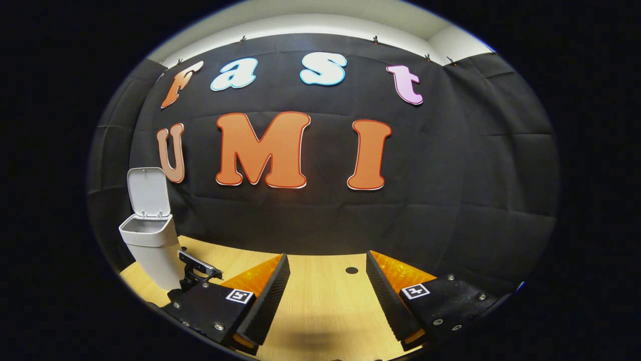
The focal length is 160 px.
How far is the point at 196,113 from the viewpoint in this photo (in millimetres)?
465

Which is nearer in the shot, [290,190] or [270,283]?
[270,283]

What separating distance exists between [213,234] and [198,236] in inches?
4.65

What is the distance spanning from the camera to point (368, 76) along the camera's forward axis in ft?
1.635

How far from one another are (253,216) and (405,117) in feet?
2.525

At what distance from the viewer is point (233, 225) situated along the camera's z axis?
0.582 meters

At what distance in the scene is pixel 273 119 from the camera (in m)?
0.496

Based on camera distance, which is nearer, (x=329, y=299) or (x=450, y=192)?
(x=329, y=299)

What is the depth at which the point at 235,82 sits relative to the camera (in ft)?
1.517

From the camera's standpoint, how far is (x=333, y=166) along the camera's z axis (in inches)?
21.82

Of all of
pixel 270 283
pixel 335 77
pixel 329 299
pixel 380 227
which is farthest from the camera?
pixel 380 227

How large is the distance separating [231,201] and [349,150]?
1.640 feet

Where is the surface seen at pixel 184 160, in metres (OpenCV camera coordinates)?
(-0.585, -0.119, 0.495)

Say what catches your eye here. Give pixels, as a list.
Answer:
- bin (150, 245)

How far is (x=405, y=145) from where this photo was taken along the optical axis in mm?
567

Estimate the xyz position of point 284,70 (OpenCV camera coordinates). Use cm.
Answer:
(-14.5, -51.4, 47.0)

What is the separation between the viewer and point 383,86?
51.0 cm

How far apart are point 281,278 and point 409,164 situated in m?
0.646
